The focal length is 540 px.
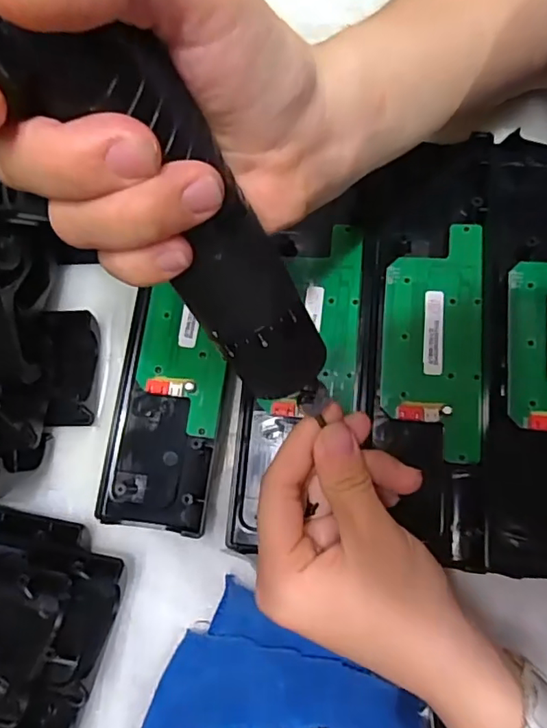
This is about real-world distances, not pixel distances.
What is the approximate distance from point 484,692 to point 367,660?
4.6 centimetres

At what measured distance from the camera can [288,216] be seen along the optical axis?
0.185 m

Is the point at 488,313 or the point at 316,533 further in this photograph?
the point at 488,313

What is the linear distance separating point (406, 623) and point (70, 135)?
0.192 metres

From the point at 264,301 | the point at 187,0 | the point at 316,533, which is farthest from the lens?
the point at 316,533

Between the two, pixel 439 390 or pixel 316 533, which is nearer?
pixel 316 533

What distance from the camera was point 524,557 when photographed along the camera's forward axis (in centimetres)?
28.0

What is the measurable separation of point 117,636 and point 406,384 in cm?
21.4

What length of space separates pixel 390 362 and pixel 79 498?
0.651 feet

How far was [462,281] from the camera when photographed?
310mm

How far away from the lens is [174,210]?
0.469ft

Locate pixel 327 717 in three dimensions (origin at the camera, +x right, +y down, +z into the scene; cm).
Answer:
(2.9, 18.3, 27.5)

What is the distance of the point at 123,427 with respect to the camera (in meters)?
0.327

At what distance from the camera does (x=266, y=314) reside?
17.6 cm

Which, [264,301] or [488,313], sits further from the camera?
[488,313]

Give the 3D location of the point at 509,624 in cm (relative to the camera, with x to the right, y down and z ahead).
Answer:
(12.5, 13.8, 28.0)

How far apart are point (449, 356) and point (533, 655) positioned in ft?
0.533

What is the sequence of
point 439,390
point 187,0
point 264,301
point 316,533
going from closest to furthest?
point 187,0
point 264,301
point 316,533
point 439,390

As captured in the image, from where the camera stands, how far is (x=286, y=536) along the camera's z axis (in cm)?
21.3

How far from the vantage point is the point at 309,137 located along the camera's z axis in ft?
0.561

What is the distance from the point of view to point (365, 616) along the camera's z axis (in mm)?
201

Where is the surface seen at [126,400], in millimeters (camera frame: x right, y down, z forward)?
(-89, 23, 332)

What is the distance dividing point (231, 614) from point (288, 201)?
8.74 inches
